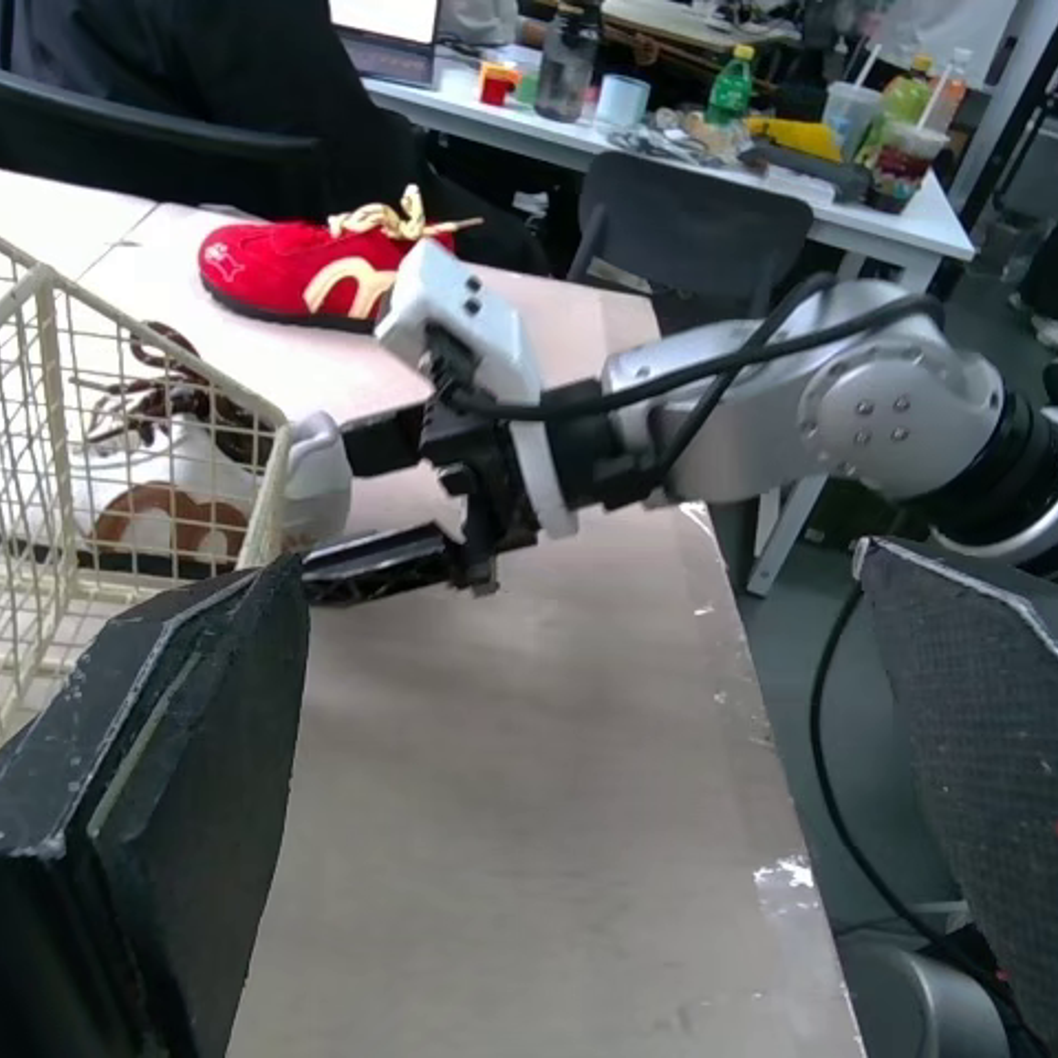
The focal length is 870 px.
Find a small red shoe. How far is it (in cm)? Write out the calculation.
Position in the image: (303, 274)
Edges: (333, 216), (358, 330)
Size in pixels = √((358 − 333)² + (330 − 216)²) = 117 px
Actual size ≈ 7.0 cm
Depth = focal length × actual size / size in pixels = 870 × 7.0 / 117 = 52.1 cm
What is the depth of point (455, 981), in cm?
24.0
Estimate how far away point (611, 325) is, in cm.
65.5
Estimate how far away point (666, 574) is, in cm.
40.7
